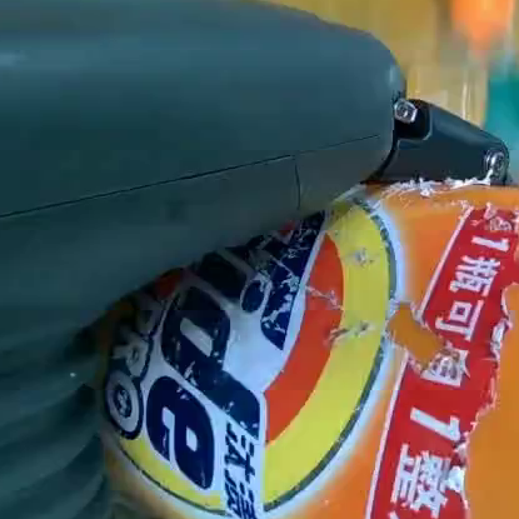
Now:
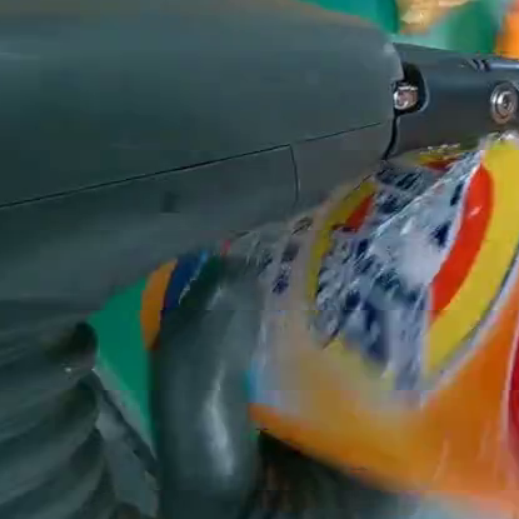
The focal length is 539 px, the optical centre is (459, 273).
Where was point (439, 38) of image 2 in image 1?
hidden
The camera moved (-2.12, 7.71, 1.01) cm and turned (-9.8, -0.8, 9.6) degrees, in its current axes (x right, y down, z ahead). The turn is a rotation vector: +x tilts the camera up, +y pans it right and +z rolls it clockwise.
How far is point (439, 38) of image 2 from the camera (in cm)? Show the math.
Match in image 1: hidden, so can't triangulate
Depth ≈ 51.0 cm
